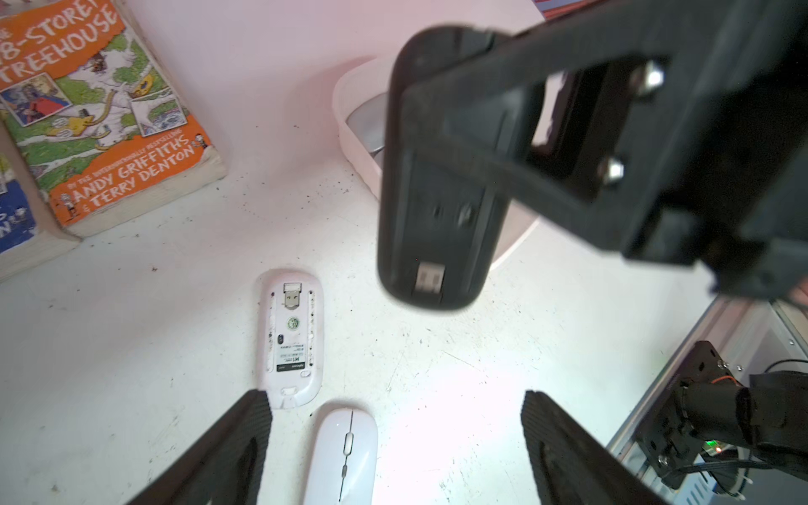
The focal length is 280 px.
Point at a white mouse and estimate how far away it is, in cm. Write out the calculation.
Pixel: (346, 444)
Opposite edges: (313, 454), (375, 463)
Size in the image = sqrt((375 - 313)**2 + (463 - 454)**2) = 63 px
Physical size ~ 5.4 cm
Distance from the camera = focal length * physical size / size in the image = 280 * 5.4 / 63 = 24.0 cm
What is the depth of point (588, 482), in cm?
6.9
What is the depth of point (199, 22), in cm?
34.0
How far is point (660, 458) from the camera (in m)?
0.344
